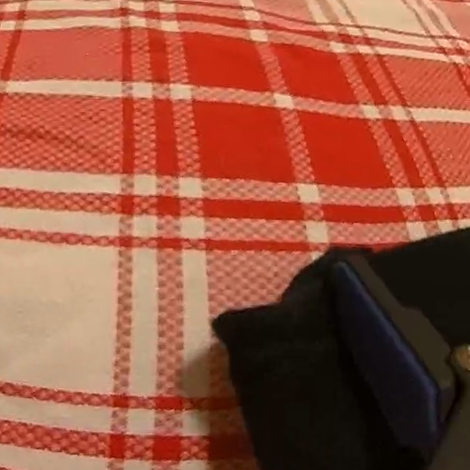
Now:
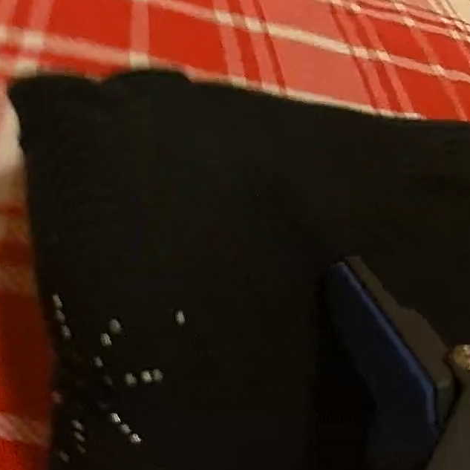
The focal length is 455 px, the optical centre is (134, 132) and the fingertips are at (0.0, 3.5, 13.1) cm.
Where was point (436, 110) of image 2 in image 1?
out of view
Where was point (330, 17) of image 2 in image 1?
[459, 81]
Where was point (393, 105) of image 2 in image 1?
out of view
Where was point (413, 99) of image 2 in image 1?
out of view
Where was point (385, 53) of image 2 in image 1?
out of view
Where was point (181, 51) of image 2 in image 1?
[345, 171]
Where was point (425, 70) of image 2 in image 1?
out of view
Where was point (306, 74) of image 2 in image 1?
[458, 163]
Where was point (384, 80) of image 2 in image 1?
out of view
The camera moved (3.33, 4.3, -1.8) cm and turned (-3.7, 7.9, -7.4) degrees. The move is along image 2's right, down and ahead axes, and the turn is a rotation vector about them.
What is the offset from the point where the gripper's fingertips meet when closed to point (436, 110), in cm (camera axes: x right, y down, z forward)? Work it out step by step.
Same point in image 1: out of view, so can't triangulate
Depth by eye ≈ 18.9 cm
Right of the camera ≈ 15.0 cm
Down from the camera ≈ -1.1 cm
Offset = (right, down, depth) − fingertips = (15.0, -1.1, 18.9) − (0.0, 3.5, 13.1) = (15.0, -4.6, 5.8) cm
Is that point where the fingertips would close? no
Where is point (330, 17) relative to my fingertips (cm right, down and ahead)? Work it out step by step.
Same point in image 1: (459, 81)
Lens distortion: too large to triangulate
Depth by eye ≈ 22.0 cm
Right of the camera ≈ 10.4 cm
Down from the camera ≈ -6.1 cm
Offset = (right, down, depth) − fingertips = (10.4, -6.1, 22.0) − (0.0, 3.5, 13.1) = (10.4, -9.6, 8.9) cm
Is that point where the fingertips would close? no
